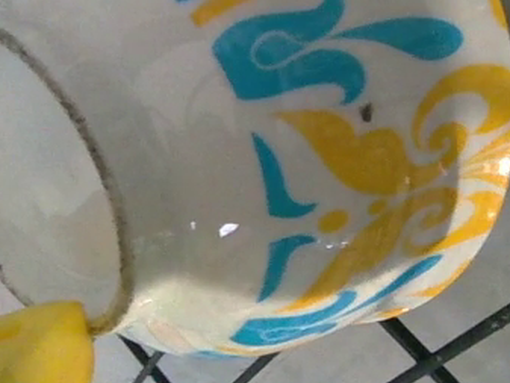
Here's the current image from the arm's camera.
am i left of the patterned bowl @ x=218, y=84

no

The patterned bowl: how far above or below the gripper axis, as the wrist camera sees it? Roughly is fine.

0.04 m up

